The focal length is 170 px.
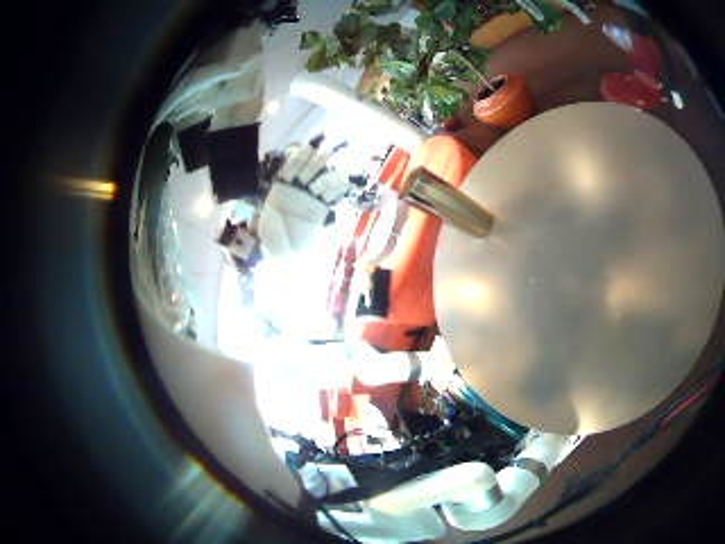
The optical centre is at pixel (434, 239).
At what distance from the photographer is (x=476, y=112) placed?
1.472 meters

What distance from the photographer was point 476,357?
38.6 centimetres

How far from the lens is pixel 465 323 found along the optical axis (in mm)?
460

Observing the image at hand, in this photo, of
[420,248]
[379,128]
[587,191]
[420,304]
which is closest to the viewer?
[587,191]

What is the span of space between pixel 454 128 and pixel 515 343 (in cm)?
324.9

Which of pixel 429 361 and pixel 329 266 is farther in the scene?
pixel 329 266

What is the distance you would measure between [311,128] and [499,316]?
228.75 inches

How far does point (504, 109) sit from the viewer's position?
4.216 ft

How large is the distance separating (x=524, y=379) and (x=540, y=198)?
44.3 cm

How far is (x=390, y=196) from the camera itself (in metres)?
3.704

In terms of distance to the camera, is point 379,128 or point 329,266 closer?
point 379,128

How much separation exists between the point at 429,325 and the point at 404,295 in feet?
1.904

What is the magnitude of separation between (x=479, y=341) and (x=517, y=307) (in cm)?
14.1

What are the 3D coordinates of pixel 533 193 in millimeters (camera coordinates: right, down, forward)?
(274, -128, 425)

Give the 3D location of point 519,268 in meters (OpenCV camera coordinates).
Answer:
(0.210, 0.072, 0.392)

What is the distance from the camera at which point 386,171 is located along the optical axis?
10.267 ft

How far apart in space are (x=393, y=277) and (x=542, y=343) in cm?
107.7

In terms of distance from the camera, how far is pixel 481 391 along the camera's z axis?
1.081 ft

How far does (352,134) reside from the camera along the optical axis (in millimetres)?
4279

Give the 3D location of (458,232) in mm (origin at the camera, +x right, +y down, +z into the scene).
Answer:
(87, -27, 627)

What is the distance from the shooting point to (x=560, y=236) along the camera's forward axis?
33.3cm

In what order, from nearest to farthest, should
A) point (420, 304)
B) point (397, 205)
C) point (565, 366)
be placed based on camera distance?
point (565, 366) < point (420, 304) < point (397, 205)

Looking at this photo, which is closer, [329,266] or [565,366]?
[565,366]
